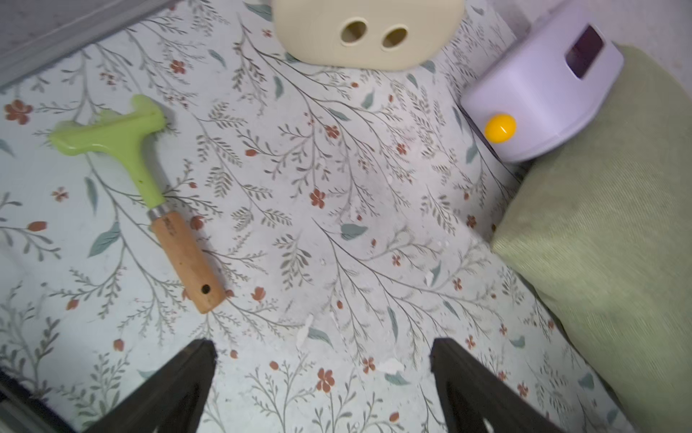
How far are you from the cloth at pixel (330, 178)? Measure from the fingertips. approx 0.184 m
